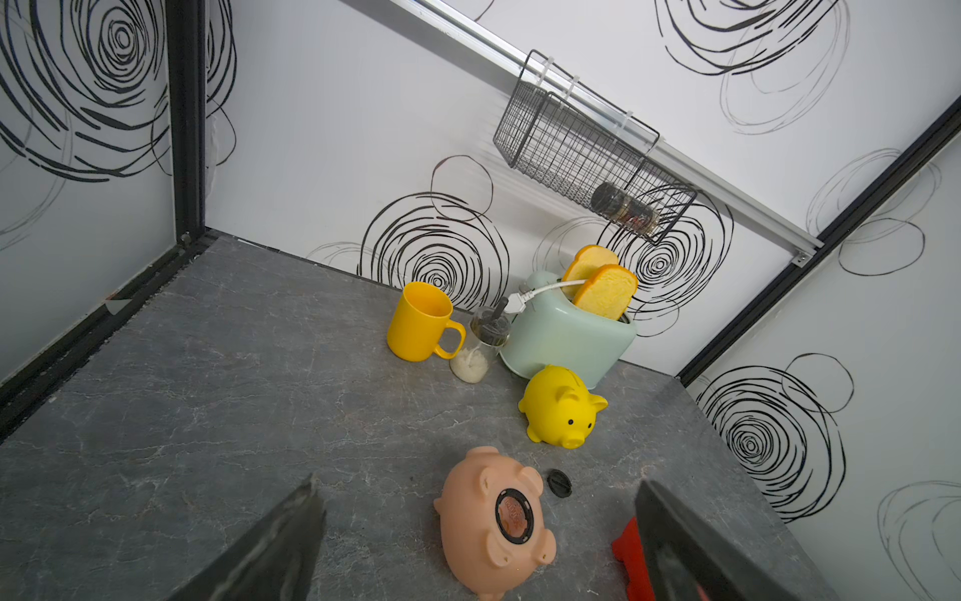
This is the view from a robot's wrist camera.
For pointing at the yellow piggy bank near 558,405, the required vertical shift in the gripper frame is down.
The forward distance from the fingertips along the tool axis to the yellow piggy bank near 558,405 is 31.0 cm.
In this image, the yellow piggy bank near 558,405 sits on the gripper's right.
